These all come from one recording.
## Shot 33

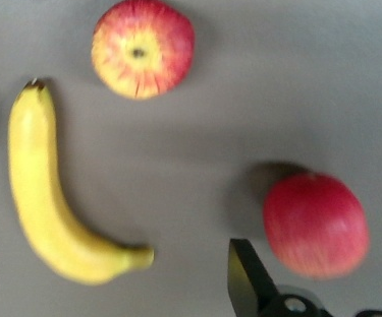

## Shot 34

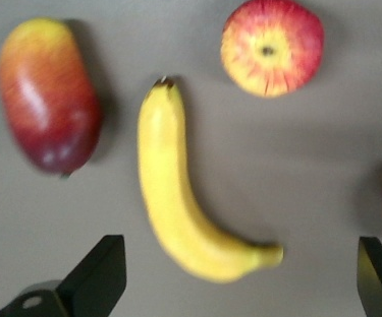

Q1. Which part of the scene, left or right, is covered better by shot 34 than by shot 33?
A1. left

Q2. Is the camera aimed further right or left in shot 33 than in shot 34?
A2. right

